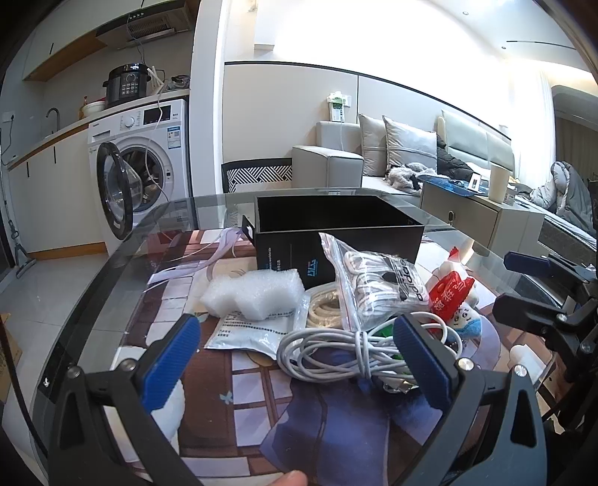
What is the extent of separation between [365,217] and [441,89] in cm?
241.3

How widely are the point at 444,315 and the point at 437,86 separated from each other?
8.240 feet

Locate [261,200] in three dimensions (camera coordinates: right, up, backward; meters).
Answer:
(-0.047, 0.062, -0.293)

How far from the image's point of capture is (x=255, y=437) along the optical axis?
0.105 m

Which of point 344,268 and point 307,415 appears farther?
point 344,268

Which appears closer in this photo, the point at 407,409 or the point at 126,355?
the point at 407,409

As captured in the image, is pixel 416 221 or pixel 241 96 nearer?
pixel 416 221

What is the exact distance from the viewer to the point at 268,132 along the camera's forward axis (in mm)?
1521

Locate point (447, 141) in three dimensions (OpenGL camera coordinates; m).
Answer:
(1.395, 0.996, -1.632)

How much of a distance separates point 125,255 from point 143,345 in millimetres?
215

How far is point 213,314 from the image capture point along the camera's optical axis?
195mm

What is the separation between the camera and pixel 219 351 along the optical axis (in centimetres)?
16.6

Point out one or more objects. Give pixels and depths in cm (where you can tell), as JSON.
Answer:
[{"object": "flat white pouch", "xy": [254, 332], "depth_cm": 17.3}, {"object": "red-and-white bag", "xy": [448, 292], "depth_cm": 17.4}, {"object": "low cabinet", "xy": [482, 221], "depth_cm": 61.1}, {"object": "washing machine", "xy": [138, 164], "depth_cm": 91.3}, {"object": "open black box", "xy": [336, 224]}, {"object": "coiled white cable", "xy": [336, 354]}]

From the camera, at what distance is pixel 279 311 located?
0.587 ft

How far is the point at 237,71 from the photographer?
1.246 meters

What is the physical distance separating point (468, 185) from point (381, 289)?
0.916m

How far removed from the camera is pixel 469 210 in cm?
66.4

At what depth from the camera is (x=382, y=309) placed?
15.5cm
